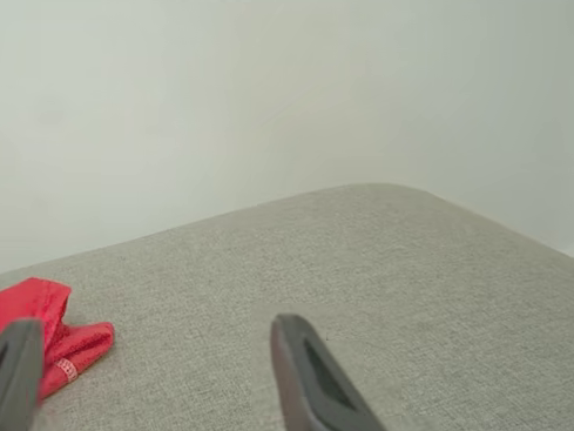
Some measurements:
What distance is the point at (100, 94) from the camera at (inches)? Reply in plain English. Answer: The camera sees the point at (100, 94) at a depth of 23.3 inches.
What's the camera depth reading for the wall @ (129, 28) (inches)? Reply in plain English. Answer: Seen from the camera, the wall @ (129, 28) lies at a depth of 23.1 inches.
Depth to the point at (5, 103), please. Report lengths in inches. Reply in plain English. Answer: The depth of the point at (5, 103) is 21.8 inches.
Of the two, the point at (540, 15) and the point at (67, 234), which one is farther back? Reply in plain English. Answer: Between the point at (540, 15) and the point at (67, 234), the greater distance from the camera belongs to the point at (540, 15).
